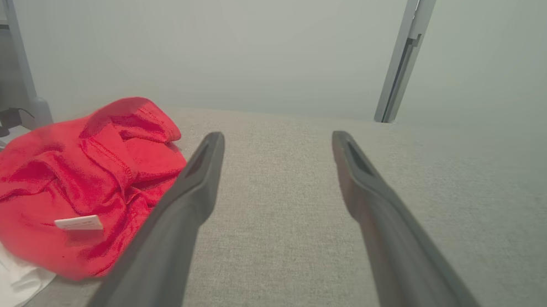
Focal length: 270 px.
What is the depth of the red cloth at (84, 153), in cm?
24.0
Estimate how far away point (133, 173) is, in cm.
25.2
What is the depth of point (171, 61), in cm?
69.6
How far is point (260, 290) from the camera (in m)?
0.20
